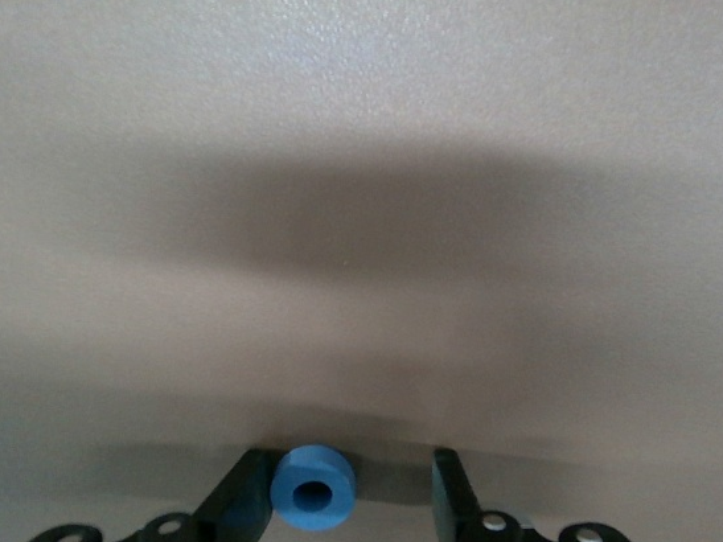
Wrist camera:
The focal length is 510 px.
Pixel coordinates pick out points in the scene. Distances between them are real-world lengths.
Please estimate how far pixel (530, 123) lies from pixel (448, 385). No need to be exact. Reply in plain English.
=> Straight-line distance, pixel (530, 123) to pixel (448, 385): 73 millimeters.
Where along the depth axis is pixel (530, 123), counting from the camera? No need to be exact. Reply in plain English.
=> Measured from the camera, pixel (530, 123) is 122 millimeters away.
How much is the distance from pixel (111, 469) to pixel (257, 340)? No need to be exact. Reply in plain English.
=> The segment joining pixel (111, 469) and pixel (257, 340) has a length of 63 millimeters.
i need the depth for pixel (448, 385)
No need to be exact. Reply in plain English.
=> Measured from the camera, pixel (448, 385) is 143 millimeters away.
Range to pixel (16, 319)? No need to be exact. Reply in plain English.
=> The distance from the camera to pixel (16, 319) is 141 millimeters.
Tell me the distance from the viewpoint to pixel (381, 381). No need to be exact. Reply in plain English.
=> Seen from the camera, pixel (381, 381) lies at a depth of 144 millimeters.
